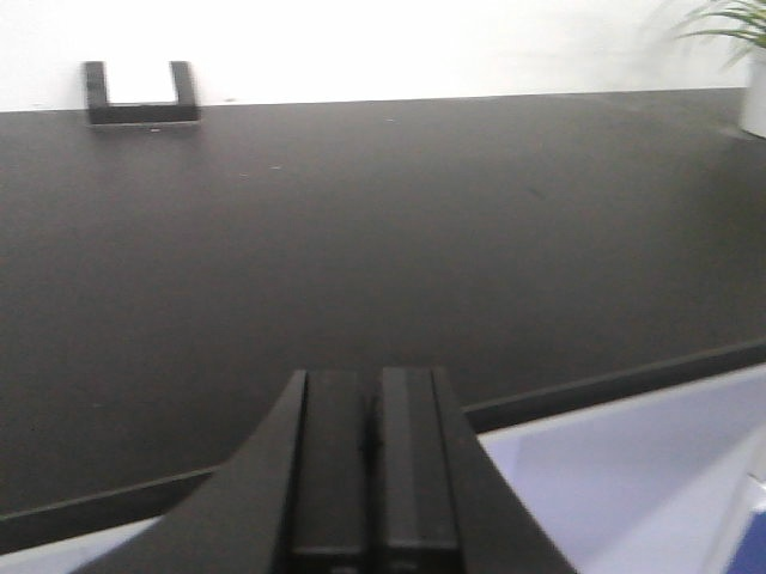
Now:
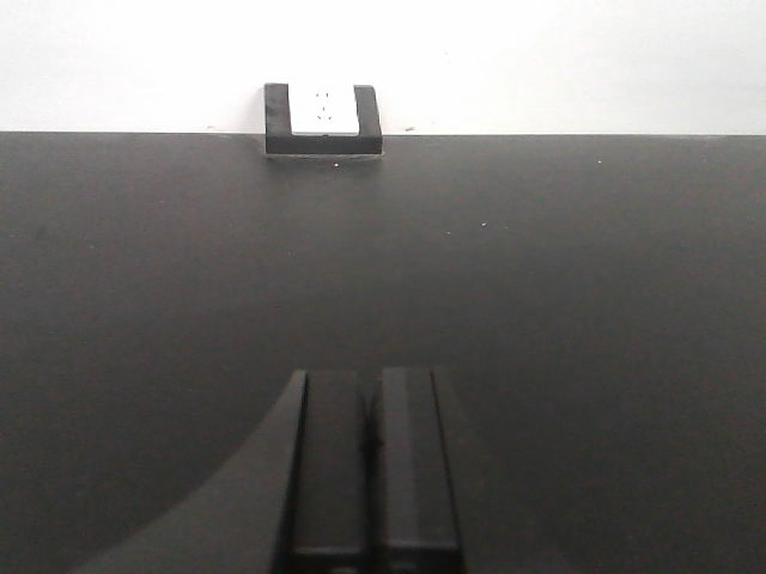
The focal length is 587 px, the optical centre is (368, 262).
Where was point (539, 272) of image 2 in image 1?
[313, 196]
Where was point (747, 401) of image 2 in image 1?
[437, 260]
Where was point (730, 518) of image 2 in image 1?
[394, 321]
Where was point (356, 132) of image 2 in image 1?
[172, 101]
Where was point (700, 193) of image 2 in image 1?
[465, 136]
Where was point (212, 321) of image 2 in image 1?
[19, 246]
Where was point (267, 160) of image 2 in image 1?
[89, 130]
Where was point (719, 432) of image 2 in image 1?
[408, 278]
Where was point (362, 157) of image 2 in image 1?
[181, 123]
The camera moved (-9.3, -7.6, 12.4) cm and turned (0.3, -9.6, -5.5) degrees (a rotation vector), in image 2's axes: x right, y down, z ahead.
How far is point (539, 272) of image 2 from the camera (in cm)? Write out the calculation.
Same point in image 1: (313, 196)
Lens distortion: small
Without the rotation = (313, 196) rotated by (-0.3, 9.6, 5.5) degrees = (418, 199)
Shift in x = 418 - 539 = -121 px
Pixels from centre = 418 - 368 = 50 px
Depth = (focal length × move right - pixels from centre × move ahead) / shift = (587 × (-9.3) - 50 × 12.4) / (-121) = (-5459.1 - 620) / (-121) = -6079.1 / (-121) = 50.2 cm
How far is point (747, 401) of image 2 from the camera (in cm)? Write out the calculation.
Same point in image 1: (437, 260)
Lens distortion: small
Without the rotation = (437, 260) rotated by (-0.3, 9.6, 5.5) degrees = (539, 275)
Shift in x = 539 - 747 = -208 px
Pixels from centre = 539 - 368 = 171 px
Depth = (focal length × move right - pixels from centre × move ahead) / shift = (587 × (-9.3) - 171 × 12.4) / (-208) = (-5459.1 - 2120.4) / (-208) = -7579.5 / (-208) = 36.4 cm
